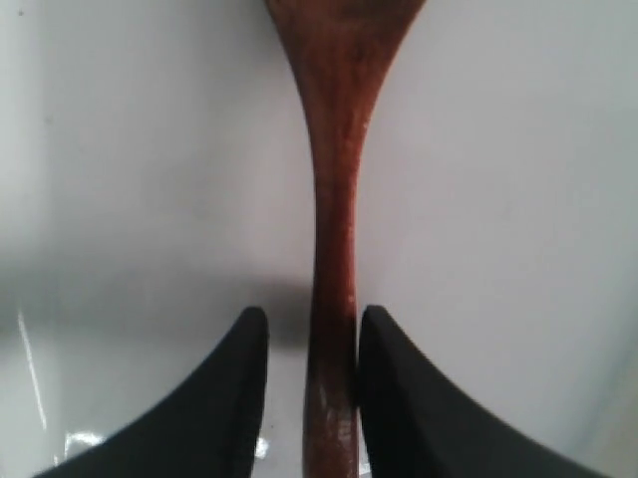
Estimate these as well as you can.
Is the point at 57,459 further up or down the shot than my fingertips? down
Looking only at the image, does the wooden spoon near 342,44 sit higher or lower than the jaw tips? higher
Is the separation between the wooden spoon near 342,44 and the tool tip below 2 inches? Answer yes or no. no
